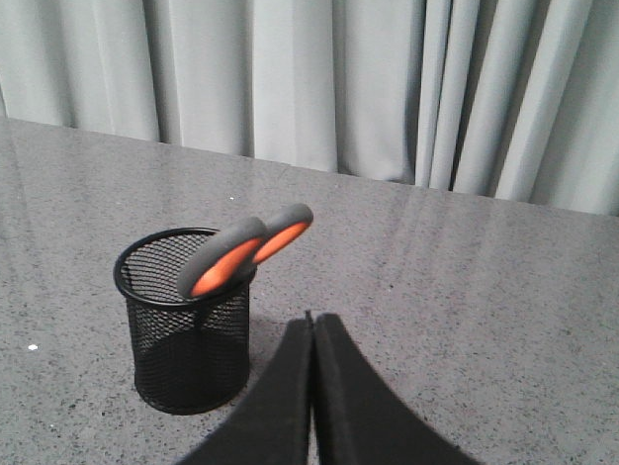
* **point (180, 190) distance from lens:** 62.8 cm
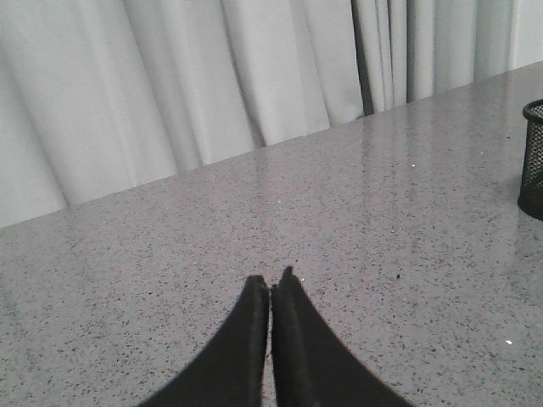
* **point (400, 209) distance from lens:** 45.1 cm
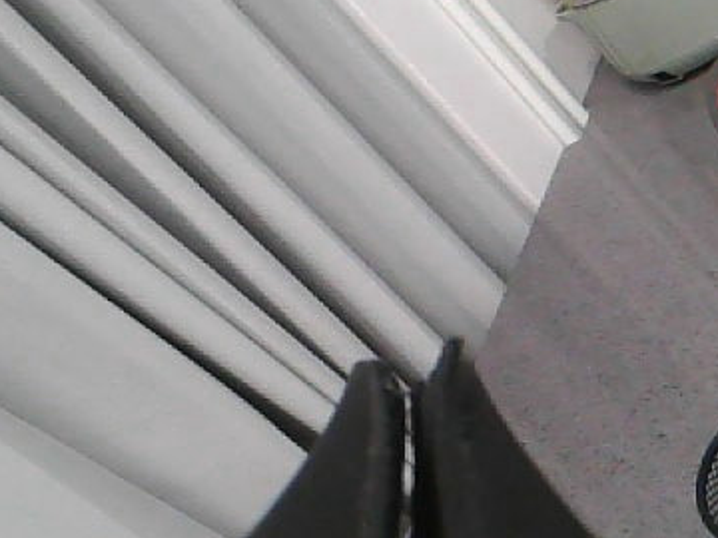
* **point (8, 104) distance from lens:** 70.6 cm
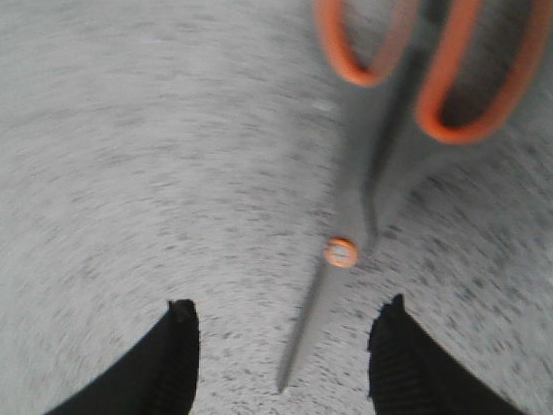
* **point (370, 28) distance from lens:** 17.2 cm
